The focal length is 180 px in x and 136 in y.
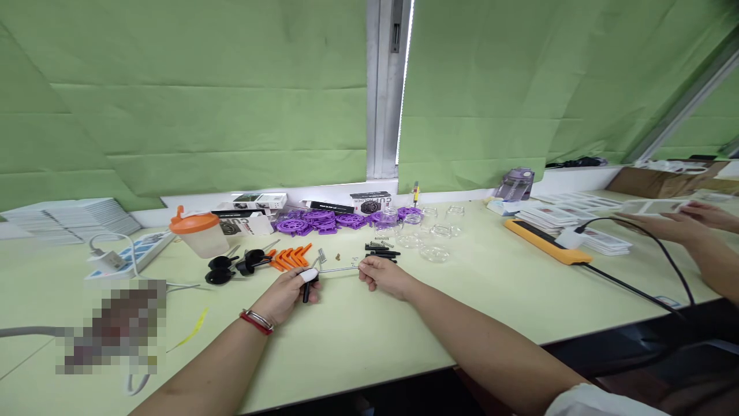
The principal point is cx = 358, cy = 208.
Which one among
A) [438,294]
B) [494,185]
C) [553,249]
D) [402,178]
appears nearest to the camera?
[438,294]

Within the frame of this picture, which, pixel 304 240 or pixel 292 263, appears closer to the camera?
pixel 292 263

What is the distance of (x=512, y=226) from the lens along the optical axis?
579mm

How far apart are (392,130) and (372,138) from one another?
3.27 inches

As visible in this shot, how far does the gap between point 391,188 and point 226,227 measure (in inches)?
22.97

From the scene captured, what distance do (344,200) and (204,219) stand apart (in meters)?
0.405

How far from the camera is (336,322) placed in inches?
11.48

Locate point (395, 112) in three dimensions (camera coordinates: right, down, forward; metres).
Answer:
(0.127, -0.440, 0.639)

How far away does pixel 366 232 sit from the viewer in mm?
587

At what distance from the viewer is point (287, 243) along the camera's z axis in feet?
1.757

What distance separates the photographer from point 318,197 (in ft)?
2.207

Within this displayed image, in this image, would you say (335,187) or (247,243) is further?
(335,187)

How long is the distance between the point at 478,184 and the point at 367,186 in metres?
0.503

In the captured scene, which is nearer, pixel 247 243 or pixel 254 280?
pixel 254 280

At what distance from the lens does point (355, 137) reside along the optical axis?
53.6cm

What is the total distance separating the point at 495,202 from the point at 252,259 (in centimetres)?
87.6

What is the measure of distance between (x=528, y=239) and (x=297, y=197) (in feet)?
2.414

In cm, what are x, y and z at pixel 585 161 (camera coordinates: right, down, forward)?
(115.5, -31.1, 94.0)

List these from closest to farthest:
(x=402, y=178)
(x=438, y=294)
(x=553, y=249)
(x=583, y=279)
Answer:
(x=438, y=294), (x=583, y=279), (x=553, y=249), (x=402, y=178)

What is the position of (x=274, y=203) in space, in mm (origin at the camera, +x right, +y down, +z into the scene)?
(-263, -19, 576)

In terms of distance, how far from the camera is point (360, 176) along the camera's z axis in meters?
0.623

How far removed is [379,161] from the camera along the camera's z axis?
2.422 feet

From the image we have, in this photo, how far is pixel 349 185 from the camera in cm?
64.3
